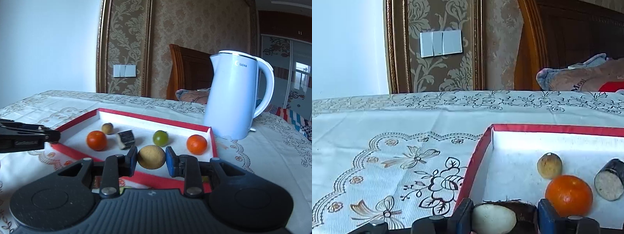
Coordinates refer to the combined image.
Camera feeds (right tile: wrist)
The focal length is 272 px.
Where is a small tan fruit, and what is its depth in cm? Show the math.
Location: (548, 165)
Endpoints: (538, 172), (561, 159)
Size in the image = √((561 - 538)² + (172 - 159)²) = 26 px
Actual size ≈ 2.8 cm
Depth = focal length · actual size / size in the image = 272 · 2.8 / 26 = 29.3 cm
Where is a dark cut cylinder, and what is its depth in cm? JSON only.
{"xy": [613, 180], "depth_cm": 24.9}
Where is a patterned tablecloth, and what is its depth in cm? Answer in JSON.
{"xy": [346, 152], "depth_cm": 34.7}
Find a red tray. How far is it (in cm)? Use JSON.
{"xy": [595, 131], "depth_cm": 35.1}
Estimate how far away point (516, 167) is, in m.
0.319
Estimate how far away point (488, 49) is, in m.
1.155
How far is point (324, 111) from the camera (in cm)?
51.2
